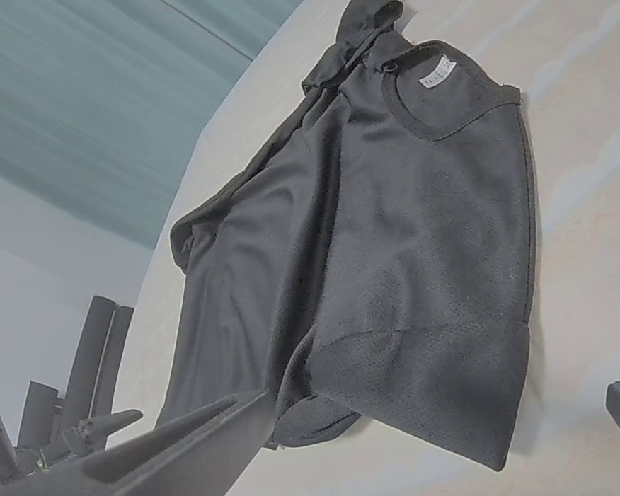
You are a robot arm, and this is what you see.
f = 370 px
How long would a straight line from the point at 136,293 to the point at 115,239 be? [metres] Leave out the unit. 0.416
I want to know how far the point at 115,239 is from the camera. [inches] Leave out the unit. 104.1
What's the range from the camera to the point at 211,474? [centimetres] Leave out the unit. 7.7
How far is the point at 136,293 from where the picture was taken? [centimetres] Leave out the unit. 256.5
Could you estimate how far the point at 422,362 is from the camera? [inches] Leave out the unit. 5.8
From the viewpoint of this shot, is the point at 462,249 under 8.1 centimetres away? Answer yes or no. no
